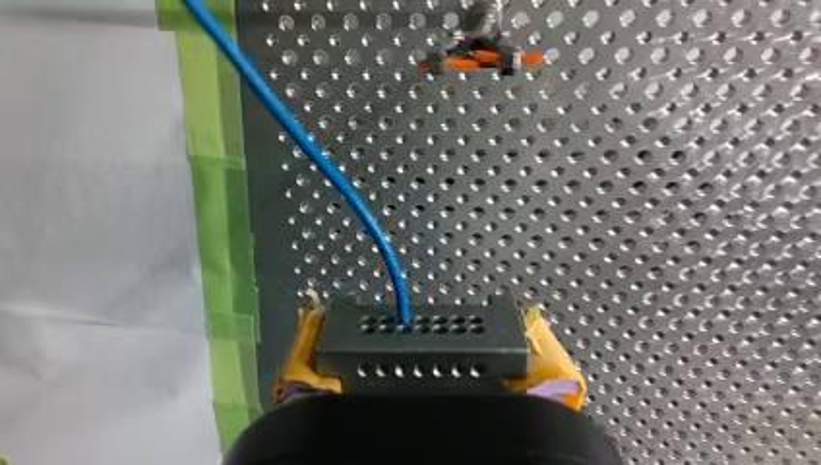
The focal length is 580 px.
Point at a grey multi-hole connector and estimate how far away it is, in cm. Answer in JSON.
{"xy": [454, 353], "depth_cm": 11.1}
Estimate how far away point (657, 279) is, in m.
0.397
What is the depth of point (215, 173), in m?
0.407
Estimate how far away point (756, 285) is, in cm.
39.0
